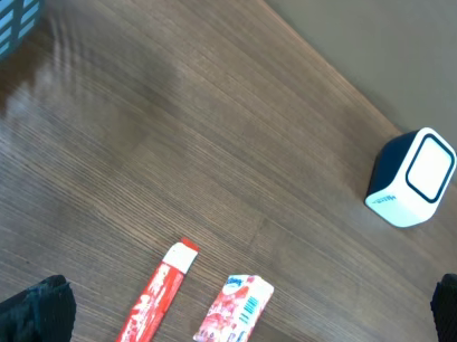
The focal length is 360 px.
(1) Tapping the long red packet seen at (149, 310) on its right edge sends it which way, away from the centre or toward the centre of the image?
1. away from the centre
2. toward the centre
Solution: 1
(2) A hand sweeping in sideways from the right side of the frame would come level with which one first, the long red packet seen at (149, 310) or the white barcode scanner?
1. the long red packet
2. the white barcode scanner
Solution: 2
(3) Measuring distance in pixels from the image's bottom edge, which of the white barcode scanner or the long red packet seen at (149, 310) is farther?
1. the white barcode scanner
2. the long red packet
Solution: 1
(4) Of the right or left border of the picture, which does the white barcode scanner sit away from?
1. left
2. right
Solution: 1
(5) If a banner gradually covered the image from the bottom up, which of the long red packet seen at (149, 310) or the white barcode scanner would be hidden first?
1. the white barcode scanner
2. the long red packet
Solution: 2
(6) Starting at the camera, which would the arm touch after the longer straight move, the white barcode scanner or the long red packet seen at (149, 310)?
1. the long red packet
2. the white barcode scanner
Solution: 2
